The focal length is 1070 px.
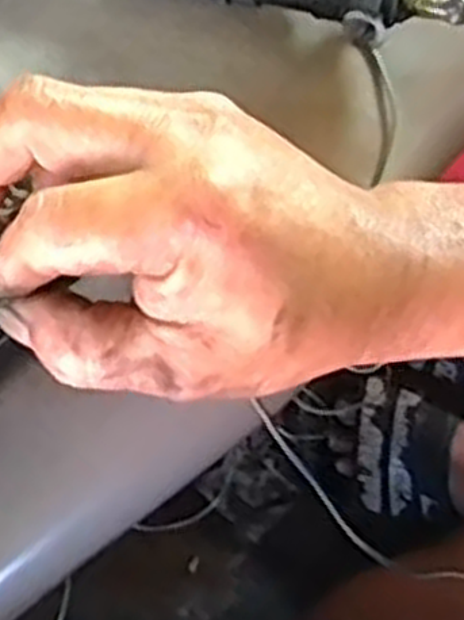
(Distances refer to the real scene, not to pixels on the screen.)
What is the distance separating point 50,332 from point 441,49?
186 mm

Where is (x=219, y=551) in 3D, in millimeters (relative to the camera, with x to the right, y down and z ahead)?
(-11, 208, 937)

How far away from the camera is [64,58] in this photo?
1.305 ft

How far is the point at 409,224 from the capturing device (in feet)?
1.14

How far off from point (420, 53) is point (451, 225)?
0.270 feet

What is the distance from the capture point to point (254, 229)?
0.968 ft

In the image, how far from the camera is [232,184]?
29.3cm

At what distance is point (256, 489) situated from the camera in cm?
91.8

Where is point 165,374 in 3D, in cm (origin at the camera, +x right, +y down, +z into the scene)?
(-2.0, 1.9, 31.7)

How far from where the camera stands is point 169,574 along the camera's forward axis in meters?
0.92

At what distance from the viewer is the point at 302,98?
39.3 cm

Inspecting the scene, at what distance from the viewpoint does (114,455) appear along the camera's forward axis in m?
0.38

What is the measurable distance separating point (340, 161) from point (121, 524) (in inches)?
6.02

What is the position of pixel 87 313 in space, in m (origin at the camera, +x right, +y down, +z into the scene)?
(-0.043, 0.001, 0.317)

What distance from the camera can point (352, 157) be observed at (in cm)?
38.9

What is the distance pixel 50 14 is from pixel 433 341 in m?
0.19
